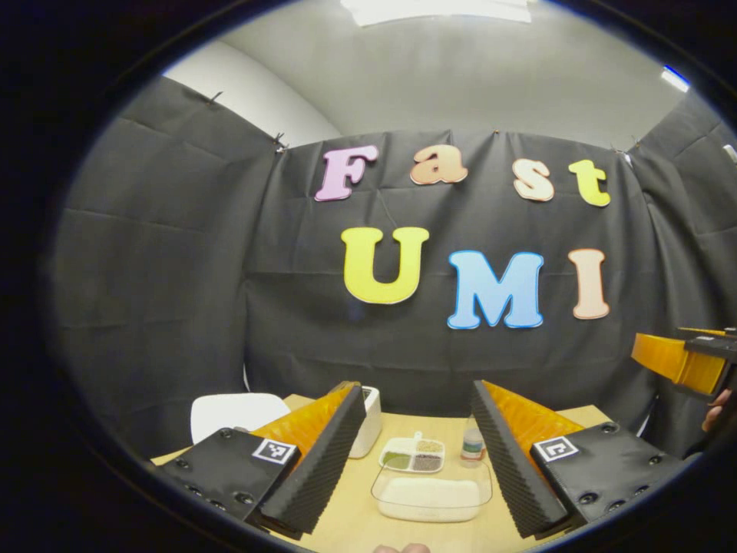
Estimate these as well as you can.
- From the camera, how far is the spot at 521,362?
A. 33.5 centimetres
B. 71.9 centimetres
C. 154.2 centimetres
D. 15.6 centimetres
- B. 71.9 centimetres
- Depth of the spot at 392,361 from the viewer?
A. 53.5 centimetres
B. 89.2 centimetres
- B. 89.2 centimetres
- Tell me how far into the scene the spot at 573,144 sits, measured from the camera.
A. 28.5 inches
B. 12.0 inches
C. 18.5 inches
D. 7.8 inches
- A. 28.5 inches
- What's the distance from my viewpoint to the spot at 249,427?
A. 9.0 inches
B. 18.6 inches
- B. 18.6 inches
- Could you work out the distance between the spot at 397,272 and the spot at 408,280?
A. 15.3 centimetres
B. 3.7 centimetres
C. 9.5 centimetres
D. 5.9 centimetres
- D. 5.9 centimetres
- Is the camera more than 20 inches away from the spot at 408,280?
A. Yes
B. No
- A. Yes
